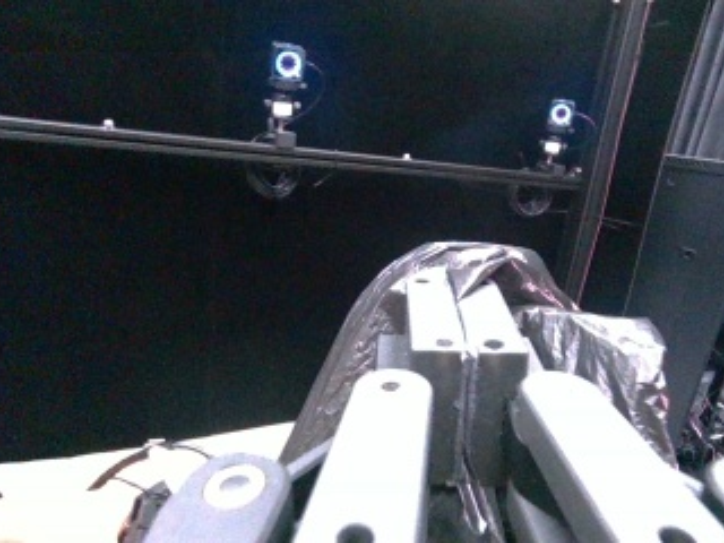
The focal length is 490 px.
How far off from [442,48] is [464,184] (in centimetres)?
38.3

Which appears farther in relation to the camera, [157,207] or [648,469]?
[157,207]

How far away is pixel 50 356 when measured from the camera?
3.973 feet

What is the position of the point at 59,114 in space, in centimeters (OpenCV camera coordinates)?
(-61.9, -32.4, 105.5)

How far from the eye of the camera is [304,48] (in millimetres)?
1164

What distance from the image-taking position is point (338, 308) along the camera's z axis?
1.437m

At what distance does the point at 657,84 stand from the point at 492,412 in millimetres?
1650

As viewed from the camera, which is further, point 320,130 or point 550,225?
point 550,225

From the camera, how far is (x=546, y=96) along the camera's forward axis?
1.433 metres

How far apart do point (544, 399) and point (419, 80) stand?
1330mm

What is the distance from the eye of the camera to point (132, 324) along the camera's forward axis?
1.250 meters

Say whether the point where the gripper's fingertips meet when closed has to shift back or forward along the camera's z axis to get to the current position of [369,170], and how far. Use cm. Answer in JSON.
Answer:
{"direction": "forward", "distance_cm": 114.1}

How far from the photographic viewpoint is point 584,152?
4.957 feet

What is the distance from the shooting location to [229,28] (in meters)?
1.102

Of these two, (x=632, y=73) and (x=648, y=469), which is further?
(x=632, y=73)

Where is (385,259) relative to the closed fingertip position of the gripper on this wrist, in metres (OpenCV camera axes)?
(0.056, -0.043, 1.330)

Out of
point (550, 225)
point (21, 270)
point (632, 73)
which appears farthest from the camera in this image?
point (550, 225)

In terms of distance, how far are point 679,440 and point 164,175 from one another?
1740mm

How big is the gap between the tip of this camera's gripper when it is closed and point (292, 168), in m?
1.173

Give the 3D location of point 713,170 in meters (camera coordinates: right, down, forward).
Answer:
(1.031, -0.295, 1.359)

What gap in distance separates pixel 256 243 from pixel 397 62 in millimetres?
586

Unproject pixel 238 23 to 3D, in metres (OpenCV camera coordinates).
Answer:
(-0.270, -0.549, 1.107)

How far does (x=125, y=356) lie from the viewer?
1270 millimetres

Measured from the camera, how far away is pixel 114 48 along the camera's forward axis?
1.045 m

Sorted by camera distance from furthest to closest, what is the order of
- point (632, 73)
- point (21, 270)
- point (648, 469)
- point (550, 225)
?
point (550, 225)
point (632, 73)
point (21, 270)
point (648, 469)

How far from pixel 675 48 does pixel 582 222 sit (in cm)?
55.5

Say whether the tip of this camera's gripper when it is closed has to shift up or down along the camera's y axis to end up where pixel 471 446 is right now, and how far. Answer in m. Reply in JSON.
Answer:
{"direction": "down", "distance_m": 0.023}
